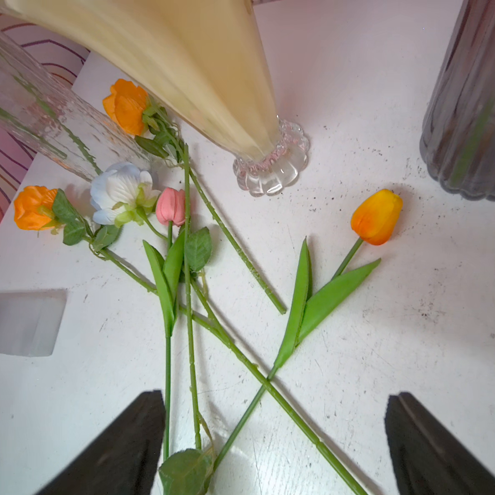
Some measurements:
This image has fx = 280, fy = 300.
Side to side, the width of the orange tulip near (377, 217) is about 1.3 inches.
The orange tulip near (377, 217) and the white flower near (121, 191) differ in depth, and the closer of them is the orange tulip.
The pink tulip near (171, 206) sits 13.0 inches from the camera.
